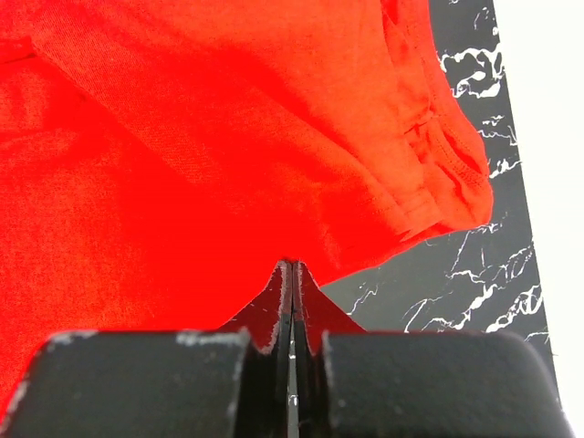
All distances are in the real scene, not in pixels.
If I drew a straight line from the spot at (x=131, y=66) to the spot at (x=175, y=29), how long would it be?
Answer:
about 2.7 cm
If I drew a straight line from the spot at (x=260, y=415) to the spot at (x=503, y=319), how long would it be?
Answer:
about 33.2 cm
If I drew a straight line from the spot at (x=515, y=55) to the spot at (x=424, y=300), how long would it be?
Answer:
about 22.0 cm
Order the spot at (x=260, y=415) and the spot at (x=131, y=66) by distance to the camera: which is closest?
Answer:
the spot at (x=260, y=415)
